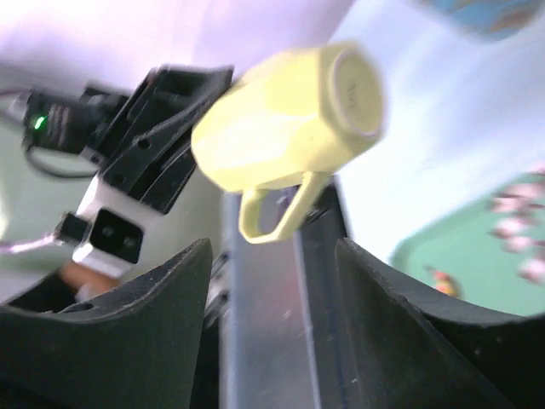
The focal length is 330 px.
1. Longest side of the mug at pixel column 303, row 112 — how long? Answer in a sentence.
From one end to the other, the mug at pixel column 303, row 112 is roughly 4.6 inches.
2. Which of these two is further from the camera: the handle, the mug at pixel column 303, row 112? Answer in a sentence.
Depth comparison of the handle and the mug at pixel column 303, row 112: the farther is the handle.
